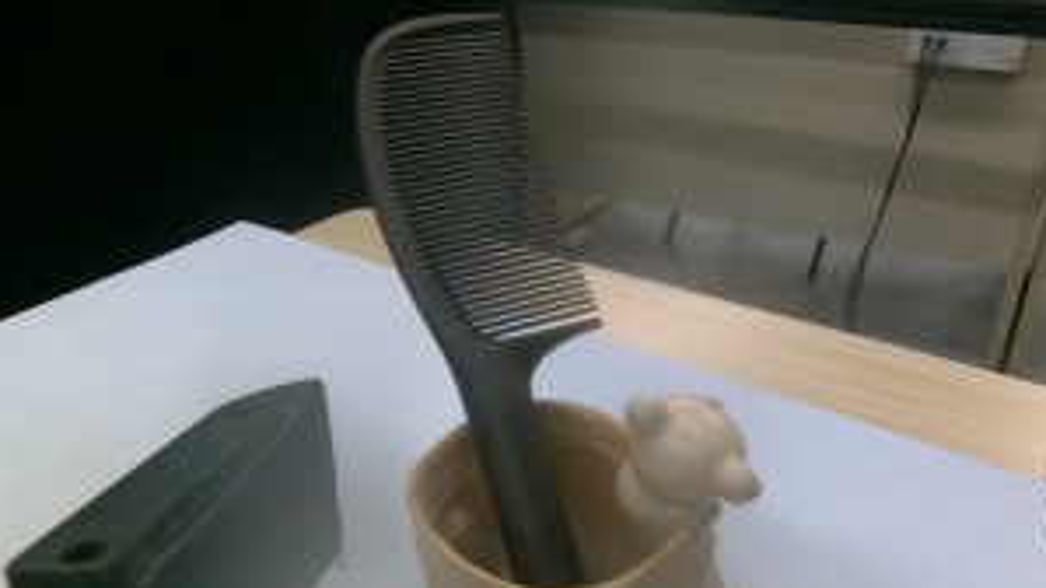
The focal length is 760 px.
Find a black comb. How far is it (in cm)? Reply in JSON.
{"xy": [453, 169], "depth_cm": 21.4}
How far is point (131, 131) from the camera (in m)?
0.815
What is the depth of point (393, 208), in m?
0.206
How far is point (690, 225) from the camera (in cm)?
219.3
